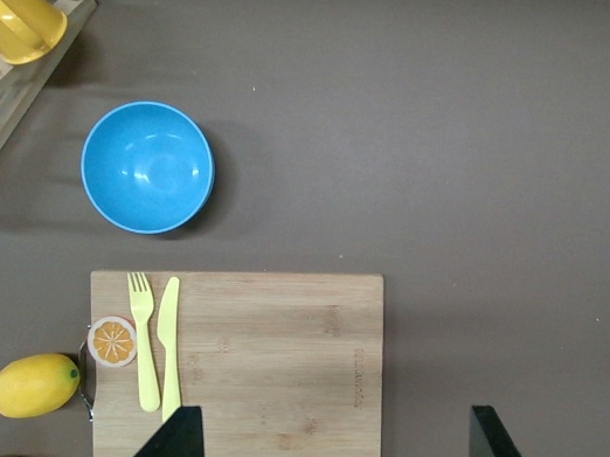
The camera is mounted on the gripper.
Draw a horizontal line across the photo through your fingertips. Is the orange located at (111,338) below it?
No.
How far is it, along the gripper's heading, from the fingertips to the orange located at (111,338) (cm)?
~33.1cm.
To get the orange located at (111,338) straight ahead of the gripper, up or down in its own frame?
Down.
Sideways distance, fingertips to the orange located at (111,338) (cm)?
Left: 27.4cm.
